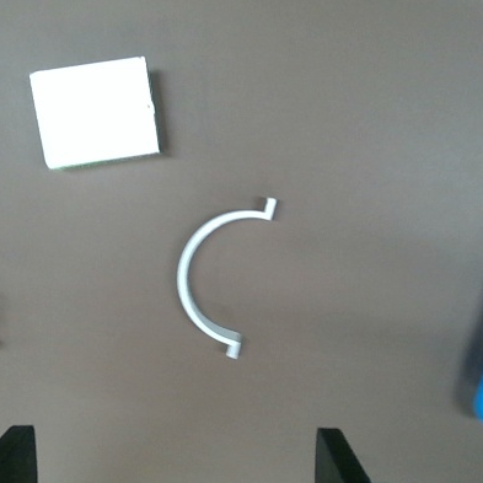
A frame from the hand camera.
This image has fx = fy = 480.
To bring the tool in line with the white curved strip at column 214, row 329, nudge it right.
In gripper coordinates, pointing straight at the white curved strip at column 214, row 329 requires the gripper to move down.
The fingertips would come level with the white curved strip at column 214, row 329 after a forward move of 16.7 inches.
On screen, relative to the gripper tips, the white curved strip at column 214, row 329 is higher.
